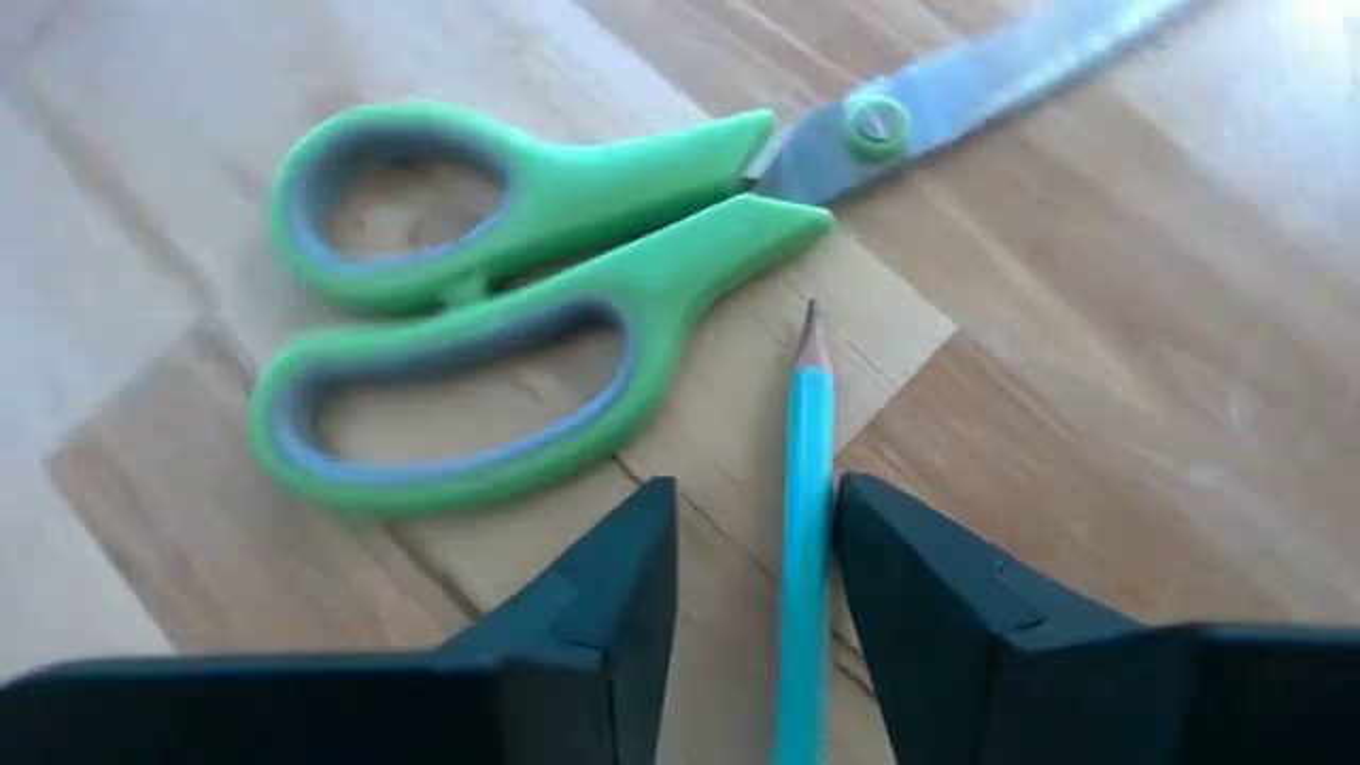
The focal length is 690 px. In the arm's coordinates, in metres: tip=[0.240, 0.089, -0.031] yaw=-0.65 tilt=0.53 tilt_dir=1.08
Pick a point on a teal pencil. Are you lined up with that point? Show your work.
Teal pencil: at (804, 630)
Spot straight below the gripper: (754, 501)
Gap right in the picture ≈ 0.006 m
Gap up in the picture ≈ -0.016 m
Picture right, in the arm's axes = (cos(yaw), sin(yaw)) = (cos(-0.65), sin(-0.65)) = (0.796, -0.605)
Picture up, in the arm's axes = (-sin(yaw), cos(yaw)) = (0.605, 0.796)
Move = gap right × picture right + gap up × picture up = 0.006 × (0.796, -0.605) + (-0.016) × (0.605, 0.796) = (-0.005, -0.016) m
New position = tip + move = (0.240, 0.089) + (-0.005, -0.016) = (0.235, 0.073) m
Distance to move = √((-0.005)² + (-0.016)²) = 0.017 m
Lined up (within 0.02 m)? 0.017 < 0.02, so yes
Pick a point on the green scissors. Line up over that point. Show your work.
Green scissors: at (710, 192)
Spot straight below the gripper: (754, 501)
Gap right in the picture ≈ -0.005 m
Gap up in the picture ≈ 0.044 m
Picture right, in the arm's axes = (cos(yaw), sin(yaw)) = (cos(-0.65), sin(-0.65)) = (0.796, -0.605)
Picture up, in the arm's axes = (-sin(yaw), cos(yaw)) = (0.605, 0.796)
Move = gap right × picture right + gap up × picture up = -0.005 × (0.796, -0.605) + 0.044 × (0.605, 0.796) = (0.023, 0.038) m
New position = tip + move = (0.240, 0.089) + (0.023, 0.038) = (0.263, 0.127) m
Distance to move = √(0.023² + 0.038²) = 0.044 m
Lined up to begin with (within 0.02 m)? 0.044 ≥ 0.02, so no
